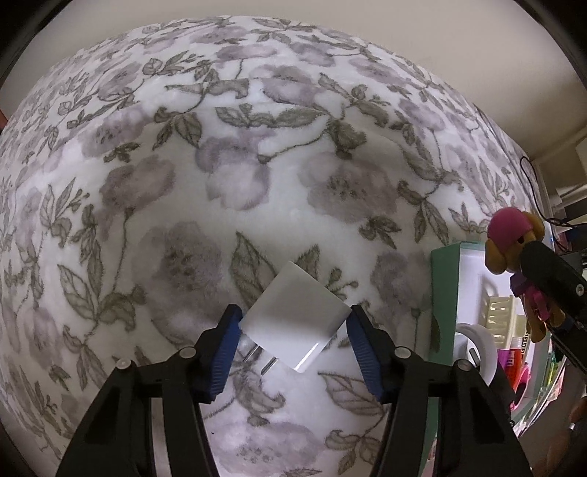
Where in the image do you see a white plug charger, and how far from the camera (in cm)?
[294,323], 10.0 cm

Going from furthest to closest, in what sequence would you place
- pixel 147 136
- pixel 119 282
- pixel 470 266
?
pixel 470 266
pixel 147 136
pixel 119 282

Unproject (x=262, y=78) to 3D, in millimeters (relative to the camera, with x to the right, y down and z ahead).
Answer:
(-27, -151, 152)

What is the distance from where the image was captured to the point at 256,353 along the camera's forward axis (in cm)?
12.2

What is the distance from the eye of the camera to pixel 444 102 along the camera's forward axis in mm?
211

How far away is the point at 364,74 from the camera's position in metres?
0.188

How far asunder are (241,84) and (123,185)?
0.126 meters

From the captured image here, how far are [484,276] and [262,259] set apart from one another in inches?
8.22

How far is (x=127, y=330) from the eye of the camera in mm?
110

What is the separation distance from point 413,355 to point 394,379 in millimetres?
13

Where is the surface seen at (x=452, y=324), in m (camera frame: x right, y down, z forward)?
(0.105, 0.048, 0.116)

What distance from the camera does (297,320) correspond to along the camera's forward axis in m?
0.100

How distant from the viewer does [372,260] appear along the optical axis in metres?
0.145

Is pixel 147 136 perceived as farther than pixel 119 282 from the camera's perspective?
Yes

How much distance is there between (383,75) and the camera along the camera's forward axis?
7.70 inches

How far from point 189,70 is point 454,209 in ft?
0.961

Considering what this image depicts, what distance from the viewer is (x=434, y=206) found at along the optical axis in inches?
6.46

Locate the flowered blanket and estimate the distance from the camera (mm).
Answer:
(257, 165), 145 mm

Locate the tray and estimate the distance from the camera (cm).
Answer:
(444, 286), 13.3 cm

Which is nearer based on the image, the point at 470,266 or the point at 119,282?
the point at 119,282
